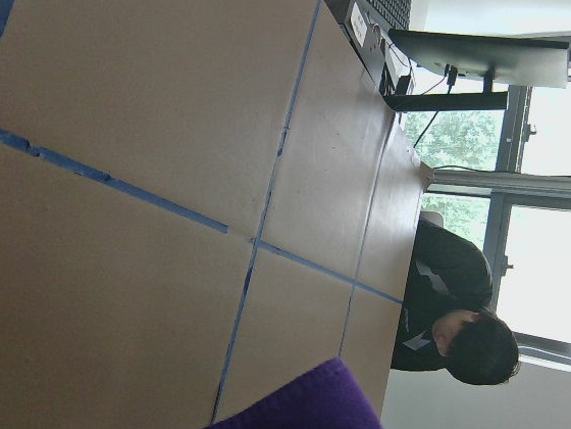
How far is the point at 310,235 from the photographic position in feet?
2.664

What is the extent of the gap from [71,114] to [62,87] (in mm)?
23

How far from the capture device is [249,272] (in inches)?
26.17

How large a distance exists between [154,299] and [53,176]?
0.176 m

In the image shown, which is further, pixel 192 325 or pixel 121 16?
pixel 192 325

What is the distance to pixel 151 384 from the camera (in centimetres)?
52.3

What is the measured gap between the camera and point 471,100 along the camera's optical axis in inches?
42.34

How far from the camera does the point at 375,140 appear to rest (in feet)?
3.367

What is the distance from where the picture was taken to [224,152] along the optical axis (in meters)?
0.589

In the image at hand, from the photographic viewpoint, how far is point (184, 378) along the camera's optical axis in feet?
1.868

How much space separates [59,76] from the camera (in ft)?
1.294

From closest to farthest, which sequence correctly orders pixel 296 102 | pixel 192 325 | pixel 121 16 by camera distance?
1. pixel 121 16
2. pixel 192 325
3. pixel 296 102

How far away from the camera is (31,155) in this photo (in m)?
0.382

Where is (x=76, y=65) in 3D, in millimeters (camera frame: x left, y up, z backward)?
(176, 125, -407)

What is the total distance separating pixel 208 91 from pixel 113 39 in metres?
0.134

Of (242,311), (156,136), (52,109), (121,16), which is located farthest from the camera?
(242,311)

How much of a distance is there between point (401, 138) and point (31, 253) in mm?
955

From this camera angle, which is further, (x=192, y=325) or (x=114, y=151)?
(x=192, y=325)

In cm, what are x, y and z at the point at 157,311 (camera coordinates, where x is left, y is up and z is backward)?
(13.9, -10.5, -52.0)

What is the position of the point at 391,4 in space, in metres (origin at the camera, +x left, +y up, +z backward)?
(-0.272, 0.541, -1.224)

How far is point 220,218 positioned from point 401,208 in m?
0.754

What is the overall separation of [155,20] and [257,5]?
18.3cm

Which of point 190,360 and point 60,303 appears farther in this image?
point 190,360
